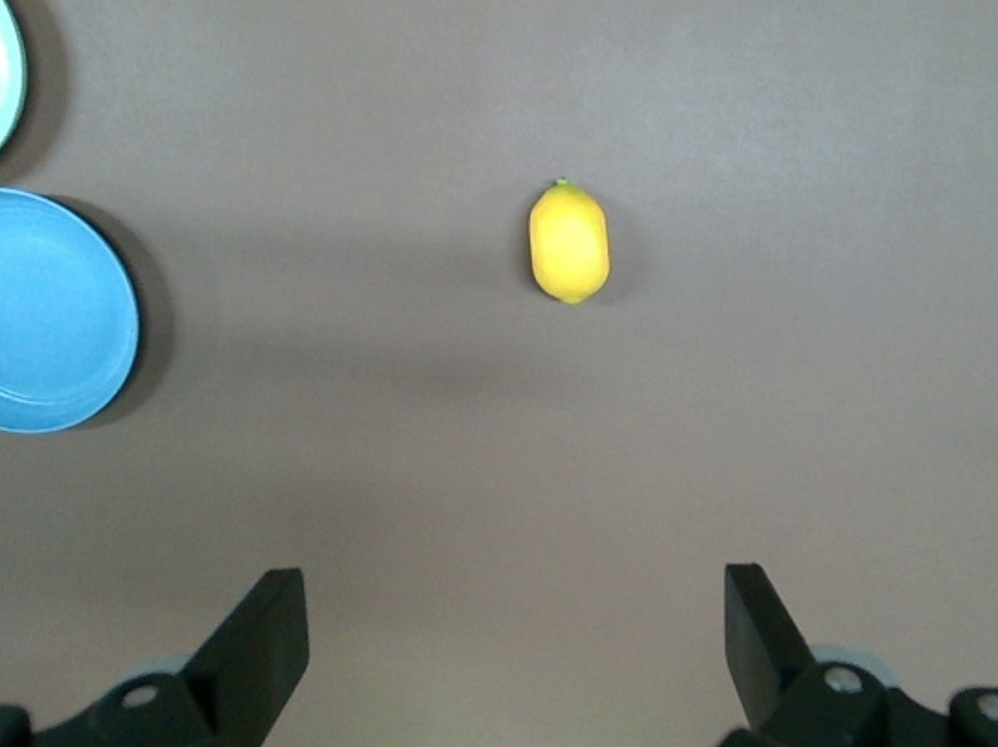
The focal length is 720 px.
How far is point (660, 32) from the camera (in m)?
0.530
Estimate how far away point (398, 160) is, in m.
0.553
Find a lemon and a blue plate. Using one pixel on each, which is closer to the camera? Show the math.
Lemon: pixel (569, 238), depth ≈ 50.4 cm
Blue plate: pixel (54, 311), depth ≈ 57.7 cm
Comparison: 50.4 < 57.7
Closer: lemon
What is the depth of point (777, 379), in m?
0.581
